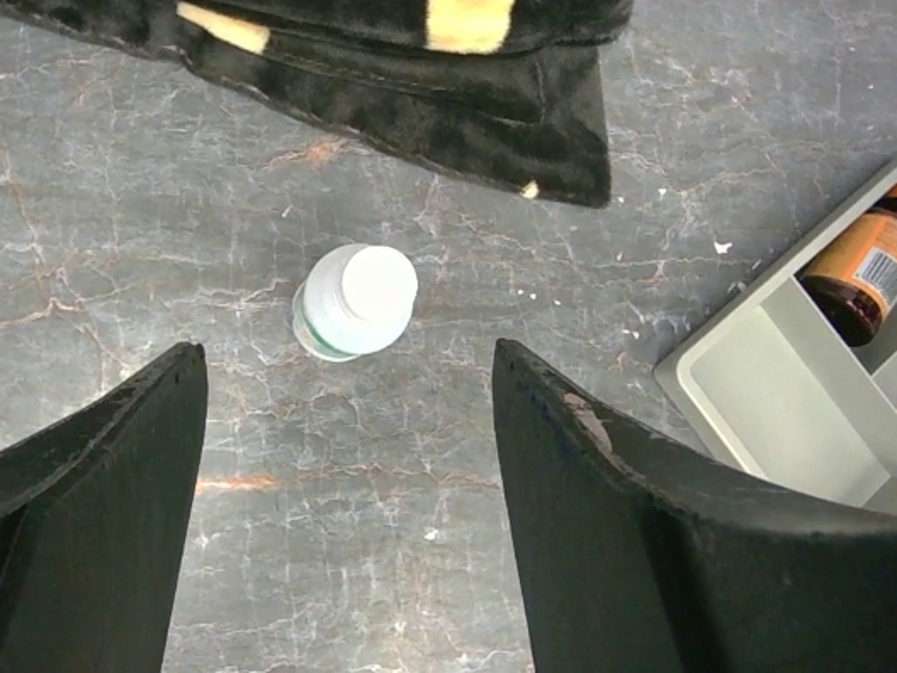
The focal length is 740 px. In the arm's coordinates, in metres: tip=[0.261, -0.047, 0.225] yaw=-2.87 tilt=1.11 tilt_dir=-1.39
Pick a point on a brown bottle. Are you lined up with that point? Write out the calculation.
Brown bottle: pixel (867, 265)
Where the gripper would land if lowered straight down: (276, 403)
Offset right in the picture ≈ 0.297 m
Offset up in the picture ≈ 0.067 m
Picture right, in the arm's axes = (cos(yaw), sin(yaw)) = (cos(-2.87), sin(-2.87)) = (-0.963, -0.268)
Picture up, in the arm's axes = (-sin(yaw), cos(yaw)) = (0.268, -0.963)
Move = offset right × picture right + offset up × picture up = 0.297 × (-0.963, -0.268) + 0.067 × (0.268, -0.963) = (-0.268, -0.144) m
Goal = tip + move = (0.261, -0.047) + (-0.268, -0.144) = (-0.007, -0.191) m
Distance to move = √((-0.268)² + (-0.144)²) = 0.304 m
Lined up (within 0.02 m)? 0.304 ≥ 0.02, so no
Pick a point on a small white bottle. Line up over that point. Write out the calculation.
Small white bottle: pixel (357, 291)
Where the gripper would land if lowered straight down: (276, 403)
Offset right in the picture ≈ 0.023 m
Offset up in the picture ≈ 0.036 m
Picture right, in the arm's axes = (cos(yaw), sin(yaw)) = (cos(-2.87), sin(-2.87)) = (-0.963, -0.268)
Picture up, in the arm's axes = (-sin(yaw), cos(yaw)) = (0.268, -0.963)
Move = offset right × picture right + offset up × picture up = 0.023 × (-0.963, -0.268) + 0.036 × (0.268, -0.963) = (-0.013, -0.041) m
Goal = tip + move = (0.261, -0.047) + (-0.013, -0.041) = (0.248, -0.088) m
Distance to move = √((-0.013)² + (-0.041)²) = 0.043 m
Lined up already (within 0.02 m)? 0.043 ≥ 0.02, so no
